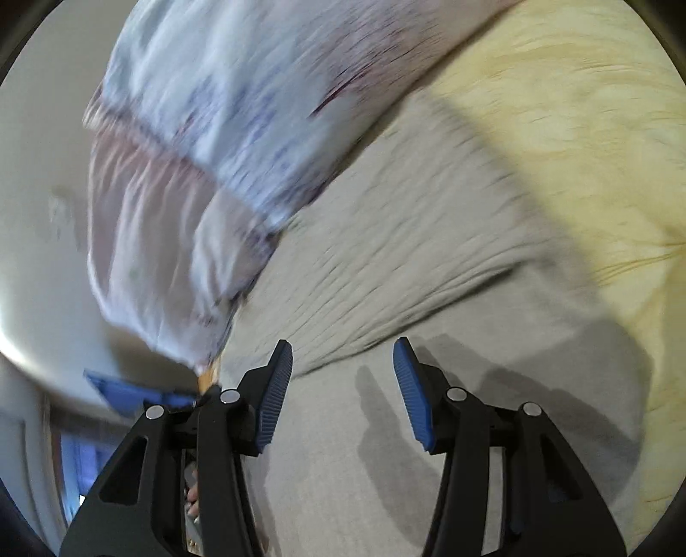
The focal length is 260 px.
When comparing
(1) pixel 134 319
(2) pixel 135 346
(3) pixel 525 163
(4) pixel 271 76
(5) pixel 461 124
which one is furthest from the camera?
(2) pixel 135 346

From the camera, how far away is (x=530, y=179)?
10.3 centimetres

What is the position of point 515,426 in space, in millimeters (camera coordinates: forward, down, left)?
(60, 47, -55)

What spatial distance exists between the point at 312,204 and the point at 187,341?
39.0cm

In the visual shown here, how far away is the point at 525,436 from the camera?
2.05 inches

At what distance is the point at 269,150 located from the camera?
224mm

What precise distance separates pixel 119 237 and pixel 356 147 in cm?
36.3

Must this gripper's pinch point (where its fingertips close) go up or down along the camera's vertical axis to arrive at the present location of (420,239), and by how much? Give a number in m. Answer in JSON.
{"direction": "up", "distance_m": 0.059}

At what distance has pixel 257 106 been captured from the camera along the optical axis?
0.617ft

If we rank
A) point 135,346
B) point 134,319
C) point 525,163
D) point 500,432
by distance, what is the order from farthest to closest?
point 135,346
point 134,319
point 525,163
point 500,432

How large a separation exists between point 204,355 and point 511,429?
598 mm

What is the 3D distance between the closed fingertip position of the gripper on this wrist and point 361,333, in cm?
4.7

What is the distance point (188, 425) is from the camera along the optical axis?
0.067 metres

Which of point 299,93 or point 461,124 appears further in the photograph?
point 299,93

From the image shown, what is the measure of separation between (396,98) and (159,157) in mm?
295

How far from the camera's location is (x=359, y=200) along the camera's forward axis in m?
0.205

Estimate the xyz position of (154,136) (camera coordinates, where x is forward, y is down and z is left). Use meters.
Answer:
(0.235, -0.179, 0.237)

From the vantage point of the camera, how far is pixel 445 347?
123 mm

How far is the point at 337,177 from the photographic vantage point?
24.0 cm

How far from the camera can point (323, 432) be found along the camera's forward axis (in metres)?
0.183

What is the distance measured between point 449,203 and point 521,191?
4.4 cm

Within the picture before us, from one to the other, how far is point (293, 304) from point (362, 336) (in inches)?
4.52

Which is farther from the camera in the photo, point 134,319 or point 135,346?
point 135,346

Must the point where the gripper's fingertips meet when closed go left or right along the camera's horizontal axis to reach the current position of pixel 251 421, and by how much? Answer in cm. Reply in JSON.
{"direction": "left", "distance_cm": 2.9}

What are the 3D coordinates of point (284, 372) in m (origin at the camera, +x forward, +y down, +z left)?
(0.107, 0.040, 0.025)

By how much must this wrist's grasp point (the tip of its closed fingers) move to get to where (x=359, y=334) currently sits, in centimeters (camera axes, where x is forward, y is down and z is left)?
(4.7, 0.2, -1.0)
